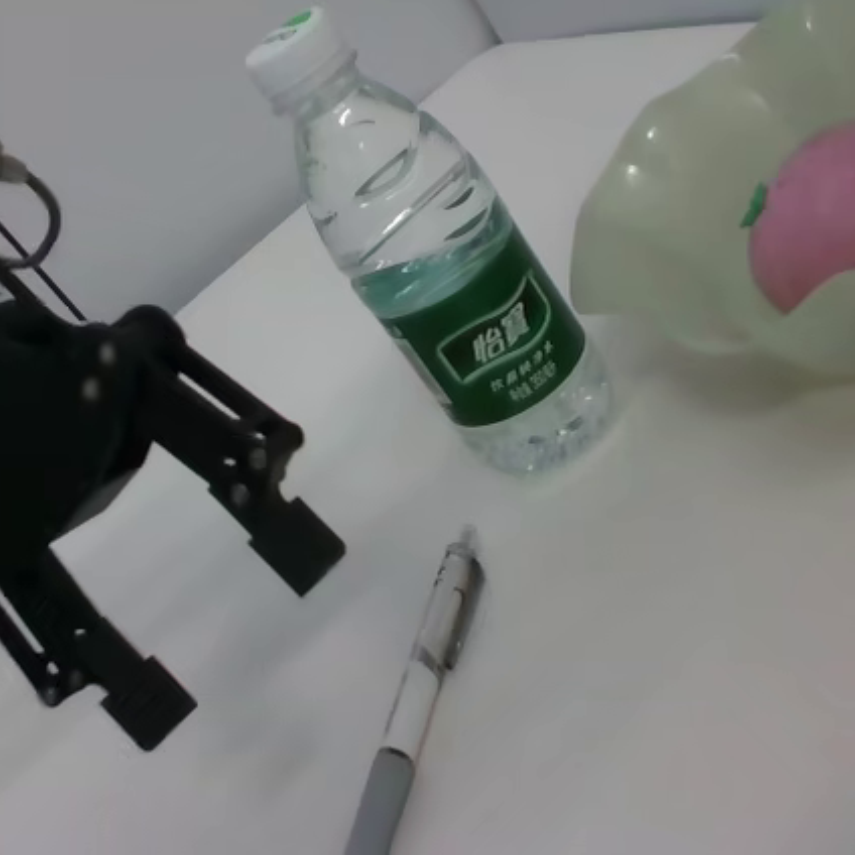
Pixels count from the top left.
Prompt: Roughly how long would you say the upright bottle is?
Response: 17.9cm

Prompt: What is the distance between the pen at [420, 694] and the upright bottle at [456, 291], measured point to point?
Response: 13.0cm

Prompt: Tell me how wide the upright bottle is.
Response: 5.8cm

